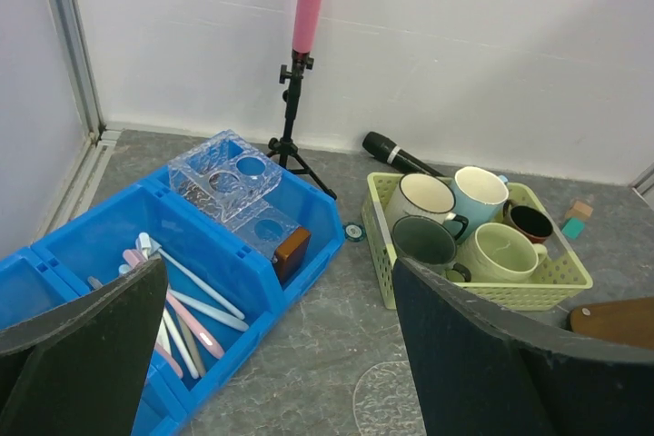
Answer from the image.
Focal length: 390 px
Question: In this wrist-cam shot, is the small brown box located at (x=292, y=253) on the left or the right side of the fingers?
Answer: right

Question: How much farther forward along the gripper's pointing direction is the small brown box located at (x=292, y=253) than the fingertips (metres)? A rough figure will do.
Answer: 0.21 meters

